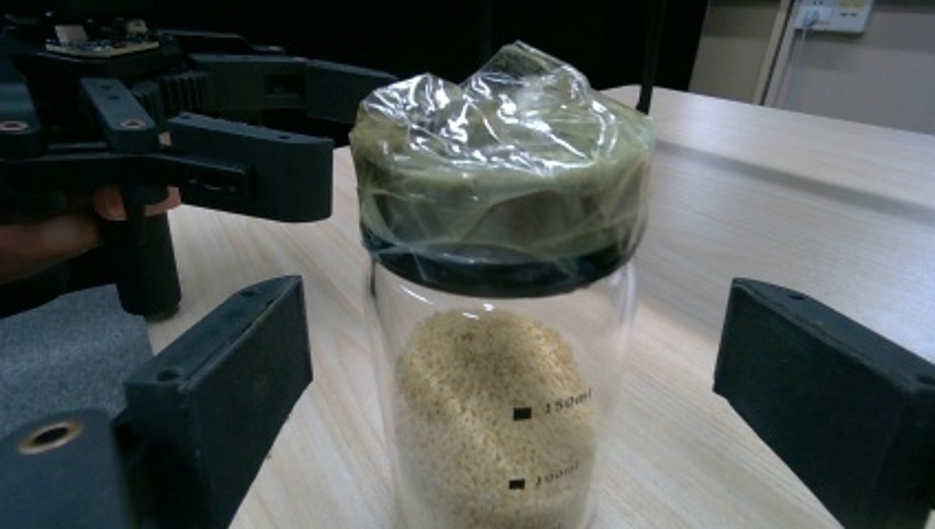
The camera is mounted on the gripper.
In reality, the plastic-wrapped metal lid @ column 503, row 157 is 4.7 cm wide.
